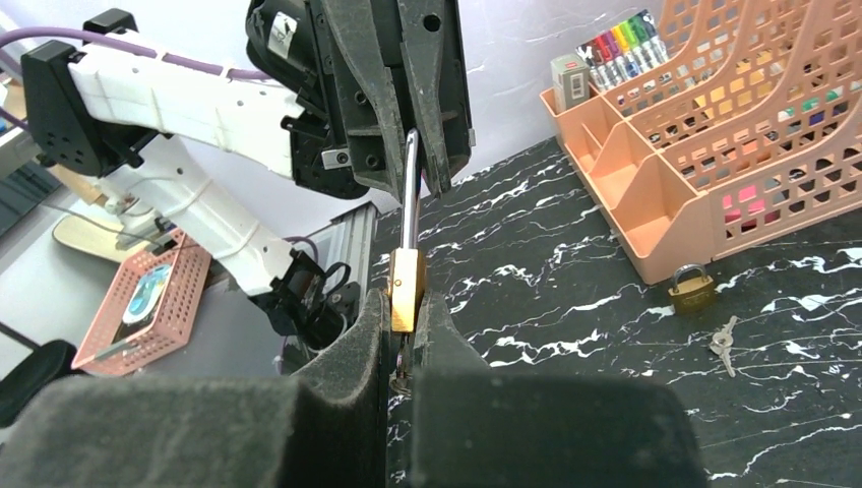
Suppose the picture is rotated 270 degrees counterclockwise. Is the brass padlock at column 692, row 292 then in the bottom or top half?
bottom

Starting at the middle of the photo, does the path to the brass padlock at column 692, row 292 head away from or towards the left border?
away from

